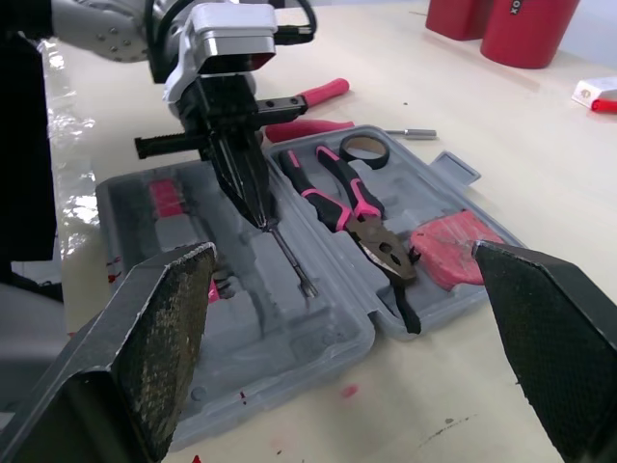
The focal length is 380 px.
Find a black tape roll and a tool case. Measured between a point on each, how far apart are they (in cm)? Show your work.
Black tape roll: at (369, 144), depth ≈ 33.9 cm
Tool case: at (275, 342), depth ≈ 20.3 cm
Gap across the image ≈ 15.6 cm
Depth gap = 33.9 - 20.3 = 13.6 cm
Distance = √(gap across the image² + depth gap²) = √(15.6² + 13.6²) = 20.7 cm
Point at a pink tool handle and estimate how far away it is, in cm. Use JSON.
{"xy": [337, 87], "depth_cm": 43.6}
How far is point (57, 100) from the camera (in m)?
0.42
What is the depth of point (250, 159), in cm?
25.6
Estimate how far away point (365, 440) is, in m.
0.18
